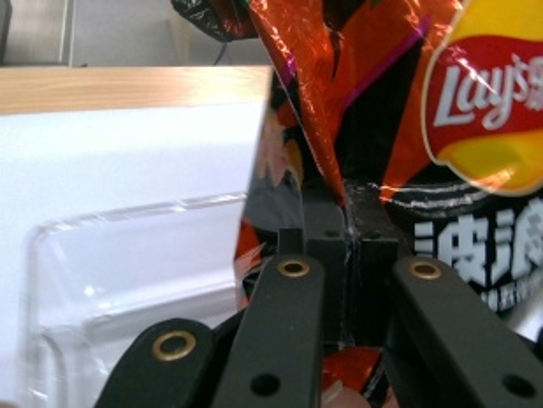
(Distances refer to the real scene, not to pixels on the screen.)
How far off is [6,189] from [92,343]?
0.423ft

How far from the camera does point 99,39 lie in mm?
1723

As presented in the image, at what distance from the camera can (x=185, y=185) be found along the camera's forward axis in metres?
0.286

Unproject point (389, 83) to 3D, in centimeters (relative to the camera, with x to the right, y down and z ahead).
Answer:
(3.1, -3.2, 10.0)

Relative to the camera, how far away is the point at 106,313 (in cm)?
21.4

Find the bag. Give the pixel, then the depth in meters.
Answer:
(452, 125), 0.102 meters

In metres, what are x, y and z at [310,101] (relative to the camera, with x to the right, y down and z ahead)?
(0.010, -0.027, 0.099)

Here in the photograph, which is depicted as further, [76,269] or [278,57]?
[76,269]

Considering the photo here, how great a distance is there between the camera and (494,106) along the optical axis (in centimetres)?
10.1

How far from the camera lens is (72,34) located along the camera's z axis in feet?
5.624

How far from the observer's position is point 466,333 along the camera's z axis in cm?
5.6

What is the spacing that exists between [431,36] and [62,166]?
10.46 inches

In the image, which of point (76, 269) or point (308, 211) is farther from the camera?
point (76, 269)

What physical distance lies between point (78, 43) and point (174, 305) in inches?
70.98

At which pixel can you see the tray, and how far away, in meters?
[101, 257], 0.236 meters

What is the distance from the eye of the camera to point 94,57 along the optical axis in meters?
1.629

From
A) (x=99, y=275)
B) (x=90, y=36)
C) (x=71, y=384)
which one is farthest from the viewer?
(x=90, y=36)

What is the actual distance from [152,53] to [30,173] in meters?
1.626

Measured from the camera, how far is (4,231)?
0.239 meters
